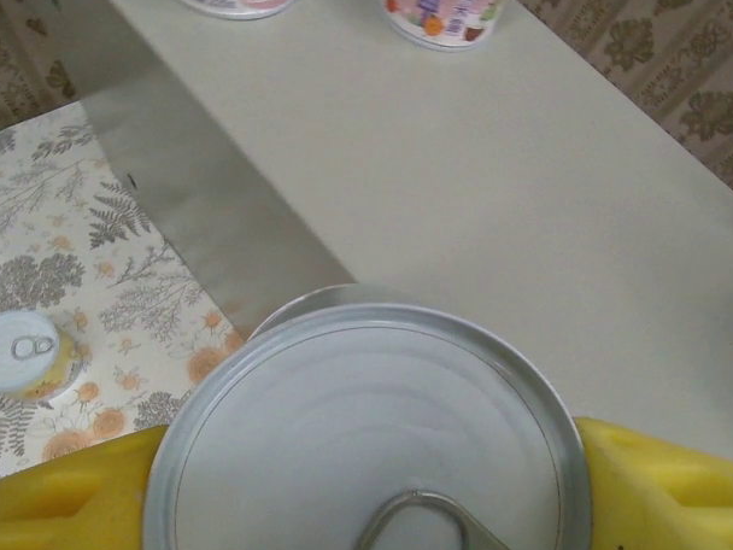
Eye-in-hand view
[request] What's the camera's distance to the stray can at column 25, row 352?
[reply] It's roughly 0.418 m from the lens.
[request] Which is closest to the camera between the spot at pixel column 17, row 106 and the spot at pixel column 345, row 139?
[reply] It's the spot at pixel column 345, row 139.
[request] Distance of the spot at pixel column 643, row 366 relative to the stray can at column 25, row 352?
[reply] Roughly 0.479 m in a straight line.
